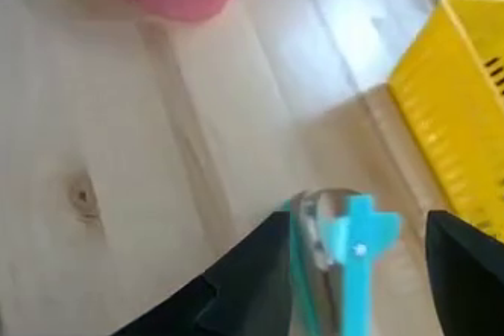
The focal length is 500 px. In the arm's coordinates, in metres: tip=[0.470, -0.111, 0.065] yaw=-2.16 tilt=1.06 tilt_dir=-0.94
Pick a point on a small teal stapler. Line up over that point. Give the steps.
Small teal stapler: pixel (342, 269)
Where the gripper would land: (236, 320)
Gap right in the picture ~ 0.023 m
Gap up in the picture ~ 0.012 m
Picture right, in the arm's axes = (cos(yaw), sin(yaw)) = (cos(-2.16), sin(-2.16)) = (-0.556, -0.831)
Picture up, in the arm's axes = (-sin(yaw), cos(yaw)) = (0.831, -0.556)
Move = gap right * picture right + gap up * picture up = 0.023 * (-0.556, -0.831) + 0.012 * (0.831, -0.556) = (-0.003, -0.026) m
Target = tip + move = (0.470, -0.111) + (-0.003, -0.026) = (0.467, -0.137) m
Distance to move = sqrt((-0.003)**2 + (-0.026)**2) = 0.026 m
Lined up already (within 0.02 m)? 0.026 >= 0.02, so no
